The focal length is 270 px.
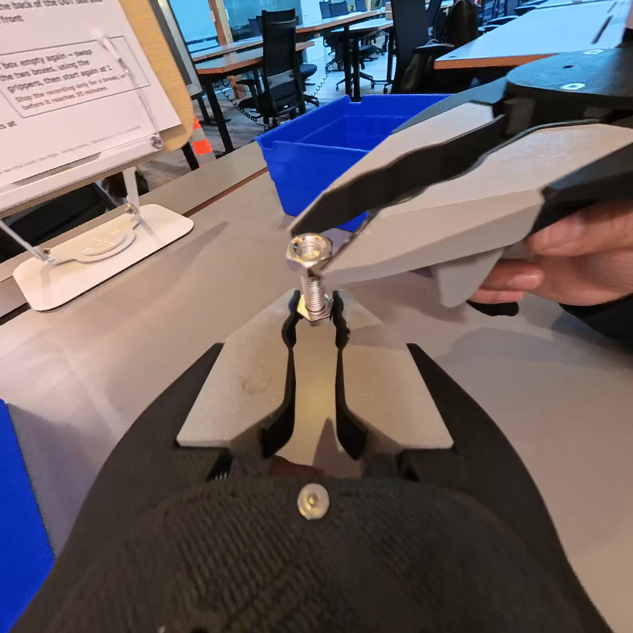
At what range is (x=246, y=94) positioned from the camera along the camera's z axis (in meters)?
4.89

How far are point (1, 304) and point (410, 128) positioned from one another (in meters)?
0.50

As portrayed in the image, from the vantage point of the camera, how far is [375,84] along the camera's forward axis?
4285 millimetres

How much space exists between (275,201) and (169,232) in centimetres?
17.0

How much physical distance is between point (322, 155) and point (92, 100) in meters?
0.23

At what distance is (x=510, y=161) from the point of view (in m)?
0.08

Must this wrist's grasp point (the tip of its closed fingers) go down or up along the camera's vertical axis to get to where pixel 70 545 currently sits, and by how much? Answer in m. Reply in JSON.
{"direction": "down", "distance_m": 0.055}

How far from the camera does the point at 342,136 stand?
0.45 m

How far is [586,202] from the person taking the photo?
0.255 ft

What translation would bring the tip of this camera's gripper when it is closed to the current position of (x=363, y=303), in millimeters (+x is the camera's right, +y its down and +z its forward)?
(48, 2, 112)

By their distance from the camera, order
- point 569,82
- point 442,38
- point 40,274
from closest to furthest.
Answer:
point 569,82
point 40,274
point 442,38

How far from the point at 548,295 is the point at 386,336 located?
0.409 ft

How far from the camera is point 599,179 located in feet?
0.23

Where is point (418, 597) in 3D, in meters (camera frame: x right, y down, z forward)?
(0.015, 0.042, 0.039)

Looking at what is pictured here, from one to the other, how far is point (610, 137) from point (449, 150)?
0.04m

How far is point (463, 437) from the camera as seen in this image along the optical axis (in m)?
0.07

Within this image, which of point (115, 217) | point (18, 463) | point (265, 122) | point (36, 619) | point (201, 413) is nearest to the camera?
point (36, 619)

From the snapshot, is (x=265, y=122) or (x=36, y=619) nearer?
(x=36, y=619)

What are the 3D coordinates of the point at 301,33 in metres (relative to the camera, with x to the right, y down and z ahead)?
(-0.156, -2.876, 2.701)

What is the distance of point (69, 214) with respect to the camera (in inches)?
51.40

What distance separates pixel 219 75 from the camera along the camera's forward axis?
2236mm

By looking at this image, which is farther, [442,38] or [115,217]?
[442,38]

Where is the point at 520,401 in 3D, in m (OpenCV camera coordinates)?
(0.143, 0.060, 0.186)

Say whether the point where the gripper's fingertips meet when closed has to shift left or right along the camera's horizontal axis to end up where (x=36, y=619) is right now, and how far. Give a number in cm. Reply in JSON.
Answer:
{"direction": "left", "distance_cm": 4.2}

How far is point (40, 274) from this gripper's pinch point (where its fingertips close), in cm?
44.0

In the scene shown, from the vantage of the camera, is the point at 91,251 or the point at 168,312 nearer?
the point at 168,312

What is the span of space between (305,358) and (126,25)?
381 millimetres
